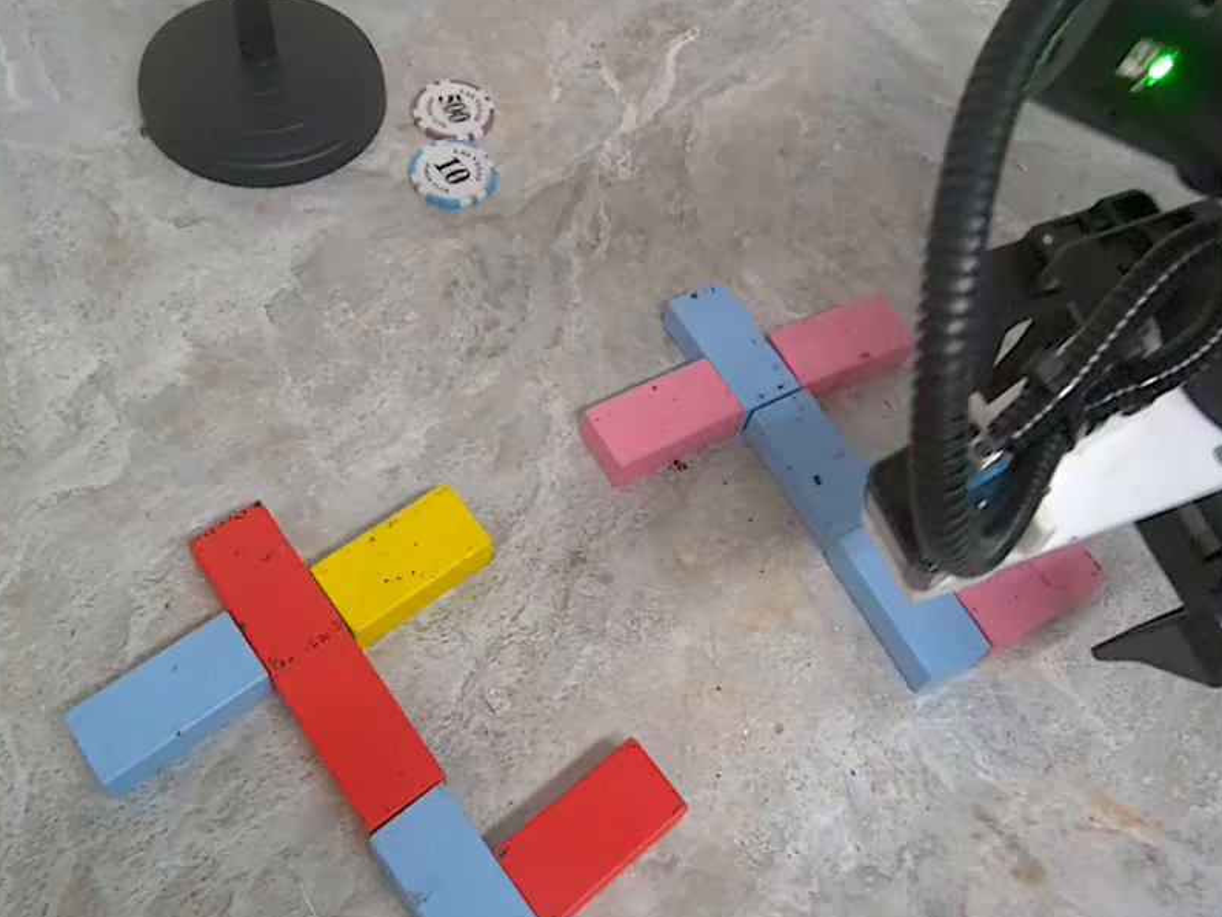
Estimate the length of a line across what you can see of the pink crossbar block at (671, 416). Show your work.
Real size ≈ 6.3 cm
Edge pixels: (593, 453), (728, 390)
Size in the image = √((728 - 593)² + (453 - 390)²) = 149 px
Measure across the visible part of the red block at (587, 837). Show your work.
Real size ≈ 5.8 cm
Edge pixels: (521, 895), (662, 774)
Size in the image = √((662 - 521)² + (895 - 774)²) = 186 px
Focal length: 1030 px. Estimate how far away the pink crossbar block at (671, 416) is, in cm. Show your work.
Distance = focal length · real size / size in the image = 1030 · 6.3 / 149 = 43.6 cm
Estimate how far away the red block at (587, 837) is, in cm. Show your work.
Distance = focal length · real size / size in the image = 1030 · 5.8 / 186 = 32.1 cm
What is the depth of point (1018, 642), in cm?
39.8
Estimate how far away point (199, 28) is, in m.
0.494
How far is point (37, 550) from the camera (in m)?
0.377
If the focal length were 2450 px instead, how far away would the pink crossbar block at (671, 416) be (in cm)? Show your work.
Distance = focal length · real size / size in the image = 2450 · 6.3 / 149 = 103.6 cm
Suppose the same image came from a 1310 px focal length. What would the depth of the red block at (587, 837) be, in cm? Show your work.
Distance = focal length · real size / size in the image = 1310 · 5.8 / 186 = 40.8 cm
